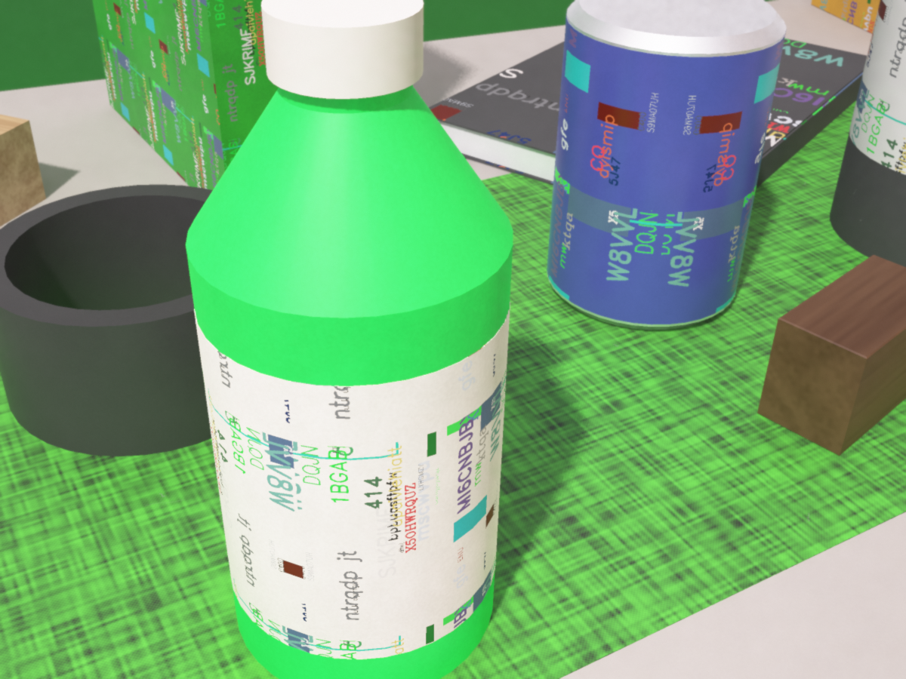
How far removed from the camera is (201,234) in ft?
0.701

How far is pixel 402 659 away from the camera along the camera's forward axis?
0.829 ft

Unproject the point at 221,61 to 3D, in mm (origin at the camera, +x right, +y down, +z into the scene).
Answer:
(-90, -109, 418)

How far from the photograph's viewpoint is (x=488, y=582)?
26.7 centimetres

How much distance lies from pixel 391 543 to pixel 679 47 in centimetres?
19.1

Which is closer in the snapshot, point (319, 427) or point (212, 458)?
point (319, 427)

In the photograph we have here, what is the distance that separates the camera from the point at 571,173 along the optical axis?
14.95 inches

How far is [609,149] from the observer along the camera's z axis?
1.185ft

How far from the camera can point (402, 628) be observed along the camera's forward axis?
0.809 feet

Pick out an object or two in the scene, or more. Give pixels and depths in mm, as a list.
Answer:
- can [659, 155]: 355 mm
- bottle [354, 357]: 202 mm

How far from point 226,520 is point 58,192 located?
0.287 metres

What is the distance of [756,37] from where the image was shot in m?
0.342

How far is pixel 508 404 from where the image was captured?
358 millimetres

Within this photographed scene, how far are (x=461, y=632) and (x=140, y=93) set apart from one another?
0.351 m

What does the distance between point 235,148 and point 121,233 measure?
7.6 cm

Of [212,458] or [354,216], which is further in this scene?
[212,458]

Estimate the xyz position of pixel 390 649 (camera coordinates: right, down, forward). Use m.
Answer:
(-0.015, 0.072, 0.249)
